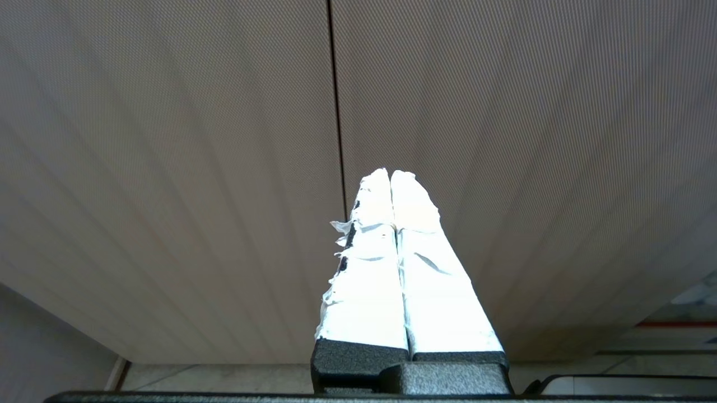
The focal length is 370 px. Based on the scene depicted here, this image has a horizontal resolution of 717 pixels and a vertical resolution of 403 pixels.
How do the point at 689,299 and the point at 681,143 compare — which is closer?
the point at 681,143

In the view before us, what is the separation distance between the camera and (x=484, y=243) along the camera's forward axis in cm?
36.5

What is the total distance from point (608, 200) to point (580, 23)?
17.8cm

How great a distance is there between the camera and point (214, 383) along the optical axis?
2.263 ft

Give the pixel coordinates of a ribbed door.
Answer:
(168, 168)

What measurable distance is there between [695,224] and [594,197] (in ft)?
0.414

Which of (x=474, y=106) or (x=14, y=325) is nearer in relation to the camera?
(x=474, y=106)

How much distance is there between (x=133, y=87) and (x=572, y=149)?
12.19 inches

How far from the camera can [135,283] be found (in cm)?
43.0

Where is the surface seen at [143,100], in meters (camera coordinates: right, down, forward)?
(-0.144, -0.071, 0.239)

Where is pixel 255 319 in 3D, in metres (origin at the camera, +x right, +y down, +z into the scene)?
(-0.147, 0.158, 0.512)

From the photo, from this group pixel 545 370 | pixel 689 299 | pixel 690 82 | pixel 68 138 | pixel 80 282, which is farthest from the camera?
pixel 545 370

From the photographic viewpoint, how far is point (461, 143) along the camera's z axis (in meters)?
0.266

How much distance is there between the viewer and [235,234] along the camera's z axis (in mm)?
355

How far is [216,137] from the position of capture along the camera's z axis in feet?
0.860

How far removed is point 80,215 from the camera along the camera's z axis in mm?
333

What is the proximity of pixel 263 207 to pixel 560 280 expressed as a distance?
13.76 inches

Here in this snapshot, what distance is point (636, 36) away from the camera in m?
0.208
